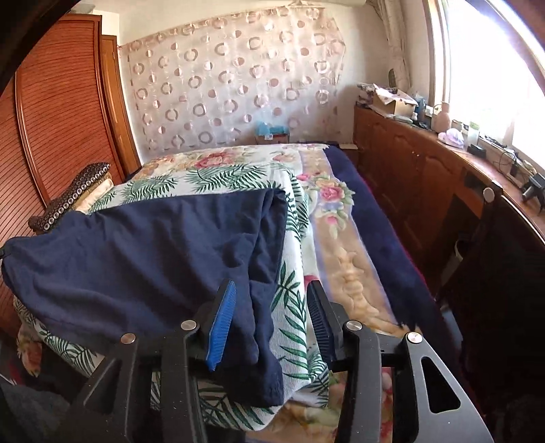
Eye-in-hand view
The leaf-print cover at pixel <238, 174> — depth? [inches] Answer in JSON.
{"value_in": 19}

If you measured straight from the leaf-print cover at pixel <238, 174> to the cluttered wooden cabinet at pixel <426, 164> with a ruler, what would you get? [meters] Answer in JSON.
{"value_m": 1.13}

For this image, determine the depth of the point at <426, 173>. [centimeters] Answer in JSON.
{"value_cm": 99}

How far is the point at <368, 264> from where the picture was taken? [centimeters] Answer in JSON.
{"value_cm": 59}

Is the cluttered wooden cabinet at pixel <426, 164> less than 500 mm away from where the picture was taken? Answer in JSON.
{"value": false}

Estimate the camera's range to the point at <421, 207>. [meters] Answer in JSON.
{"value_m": 1.09}

